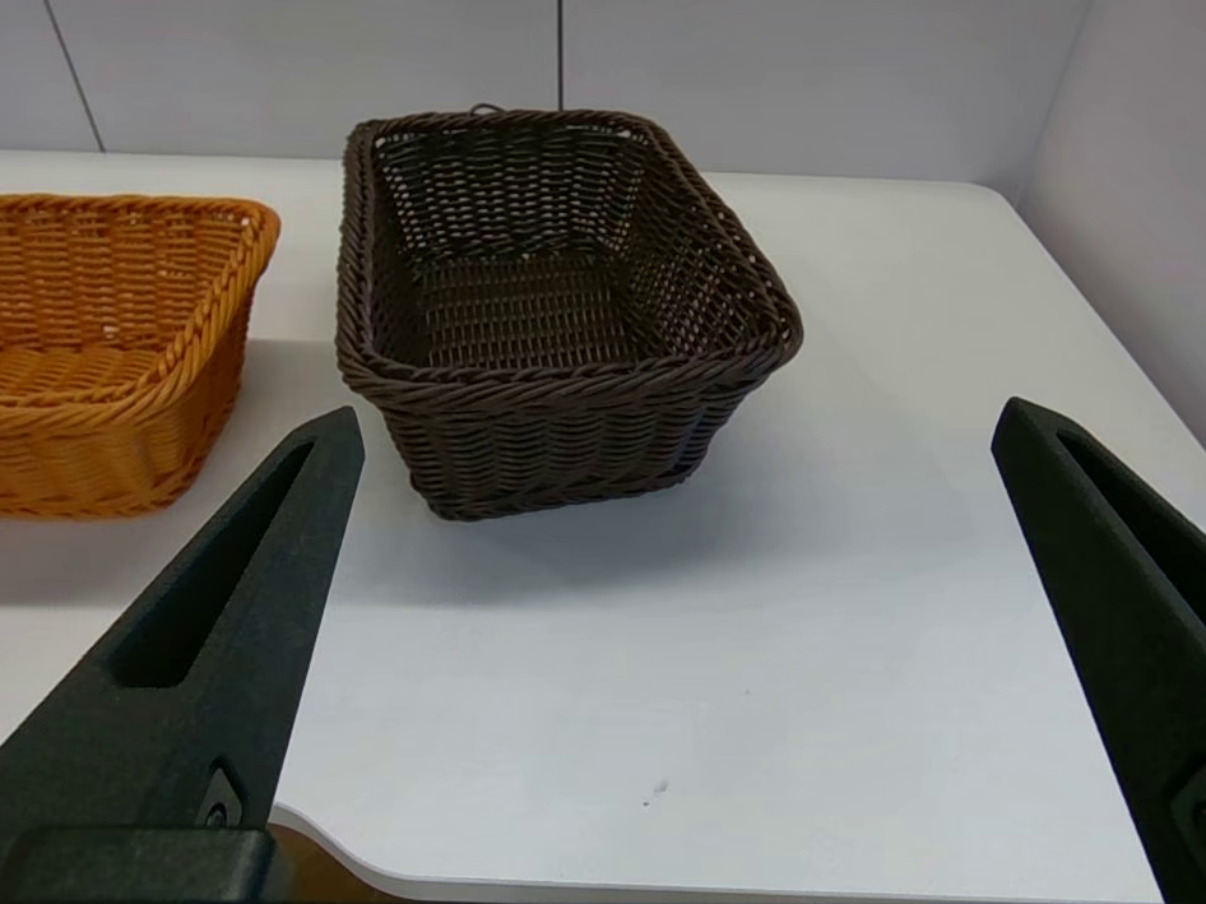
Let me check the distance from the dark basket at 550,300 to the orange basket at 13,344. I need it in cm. 31.8 cm
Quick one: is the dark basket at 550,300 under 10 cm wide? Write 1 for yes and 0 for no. 0
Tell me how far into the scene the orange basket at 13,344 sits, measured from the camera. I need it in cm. 47.7 cm
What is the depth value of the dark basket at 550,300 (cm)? 53.8 cm
